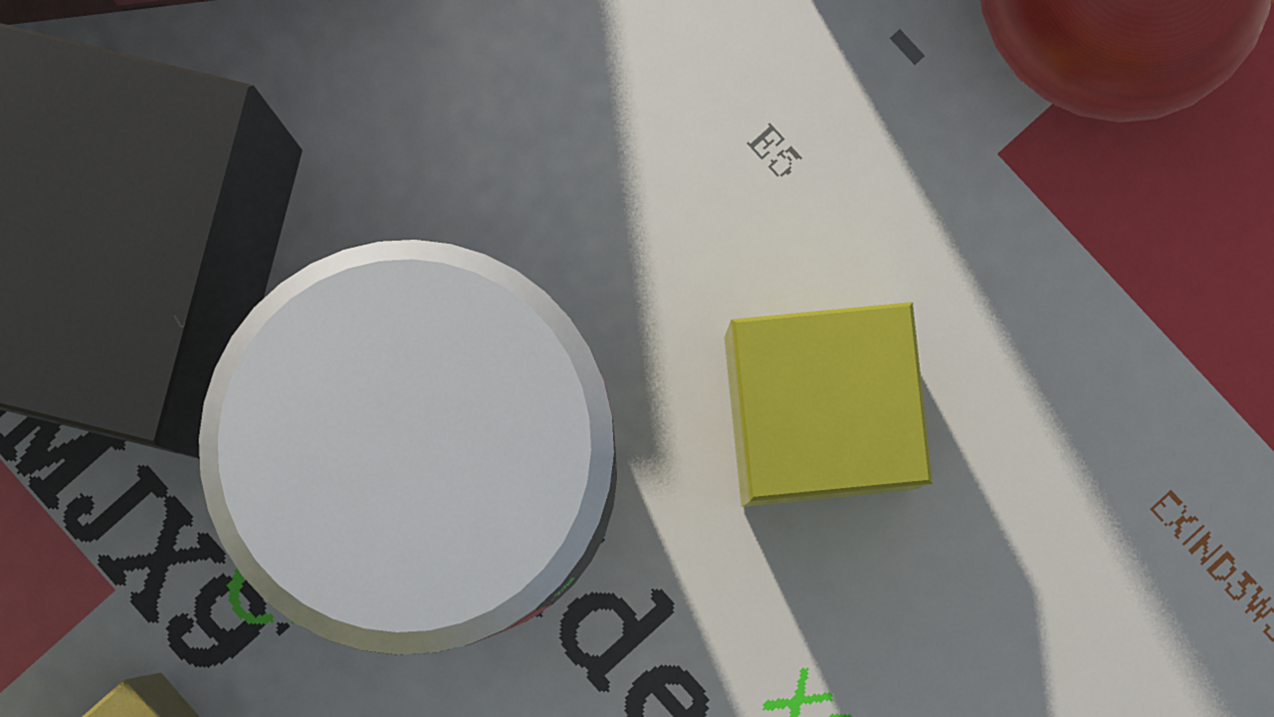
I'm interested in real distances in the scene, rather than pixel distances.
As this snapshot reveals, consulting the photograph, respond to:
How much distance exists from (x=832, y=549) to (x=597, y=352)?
2.70 inches

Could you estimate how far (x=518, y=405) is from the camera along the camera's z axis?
41.3 cm

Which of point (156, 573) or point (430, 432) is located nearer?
point (430, 432)

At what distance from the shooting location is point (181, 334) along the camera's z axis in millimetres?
454

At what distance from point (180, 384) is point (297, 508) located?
61 mm

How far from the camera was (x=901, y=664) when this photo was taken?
1.701 feet

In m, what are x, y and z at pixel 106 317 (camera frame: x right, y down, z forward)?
(-0.103, -0.008, 0.454)

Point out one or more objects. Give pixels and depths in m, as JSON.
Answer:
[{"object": "can", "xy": [408, 448], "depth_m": 0.413}]

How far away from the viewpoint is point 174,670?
518mm

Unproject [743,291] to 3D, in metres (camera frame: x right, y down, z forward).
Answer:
(0.024, -0.015, 0.526)

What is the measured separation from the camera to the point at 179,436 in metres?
0.471

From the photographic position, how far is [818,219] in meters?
0.528

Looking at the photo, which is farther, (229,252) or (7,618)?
(7,618)

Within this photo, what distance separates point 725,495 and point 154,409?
0.441 feet

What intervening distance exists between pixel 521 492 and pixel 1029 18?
0.158 m

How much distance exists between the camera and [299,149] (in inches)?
20.62

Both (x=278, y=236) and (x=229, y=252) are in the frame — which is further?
(x=278, y=236)

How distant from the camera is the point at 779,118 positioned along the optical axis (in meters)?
0.530
